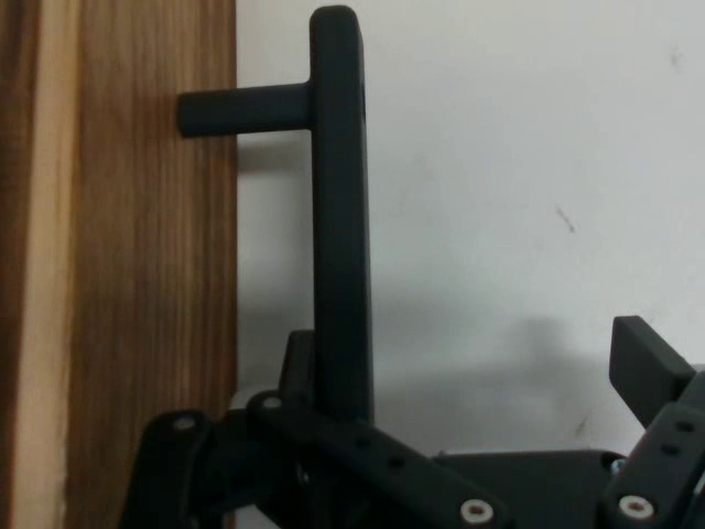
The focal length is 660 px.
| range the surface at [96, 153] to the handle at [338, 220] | 66 millimeters. |
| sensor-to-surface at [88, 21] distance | 158 millimeters. |
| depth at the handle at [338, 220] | 190 millimeters. |
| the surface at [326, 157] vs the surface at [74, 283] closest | The surface at [74, 283]. |
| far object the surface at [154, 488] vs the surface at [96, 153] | The surface at [96, 153]. |
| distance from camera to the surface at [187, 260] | 205 millimeters. |
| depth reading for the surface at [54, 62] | 148 millimeters. |
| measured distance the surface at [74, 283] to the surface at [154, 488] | 59 millimeters. |
